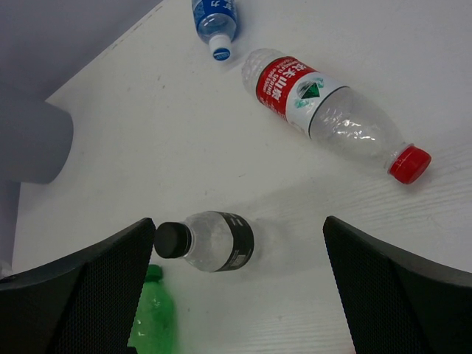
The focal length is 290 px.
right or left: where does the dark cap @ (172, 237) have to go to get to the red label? Right
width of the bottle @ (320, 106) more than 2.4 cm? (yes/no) Yes
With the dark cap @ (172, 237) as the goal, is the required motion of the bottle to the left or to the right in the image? Left
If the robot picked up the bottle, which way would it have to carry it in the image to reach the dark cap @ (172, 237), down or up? Down
